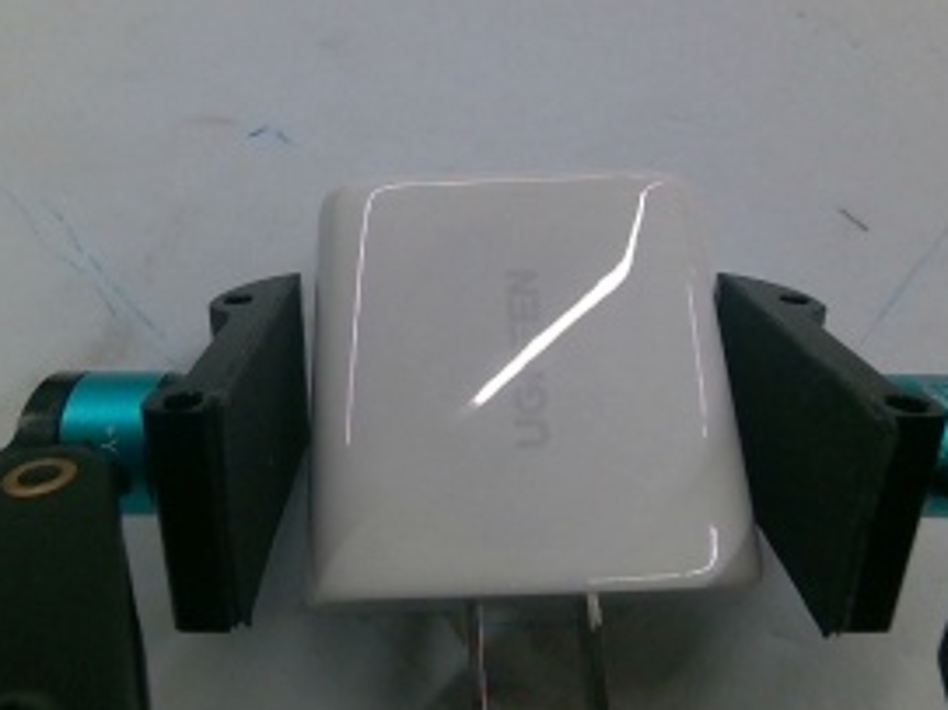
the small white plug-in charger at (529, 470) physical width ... 4.3 centimeters.
